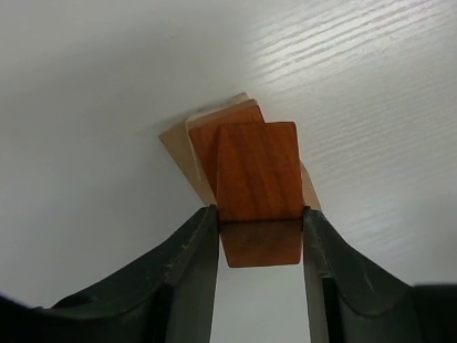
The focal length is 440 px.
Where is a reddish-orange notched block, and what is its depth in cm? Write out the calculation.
Position in the image: (259, 185)
Edge pixels: (217, 173), (299, 170)
Size in pixels = √((299 − 217)² + (173 − 170)²) = 82 px
True size ≈ 2.8 cm
Distance = focal length × true size ÷ size in pixels = 440 × 2.8 ÷ 82 = 15.0 cm
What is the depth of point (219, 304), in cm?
26.8
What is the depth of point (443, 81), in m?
0.25
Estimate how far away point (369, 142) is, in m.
0.25
